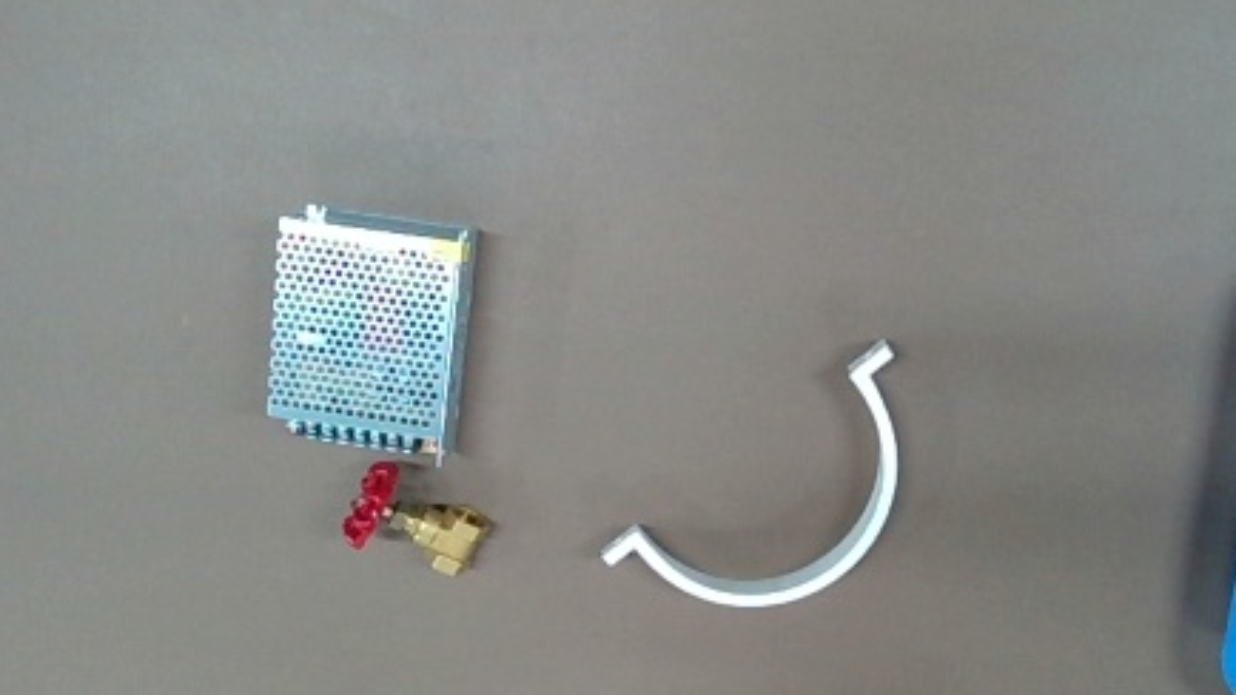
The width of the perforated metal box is eleven centimetres.
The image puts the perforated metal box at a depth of fifty-nine centimetres.
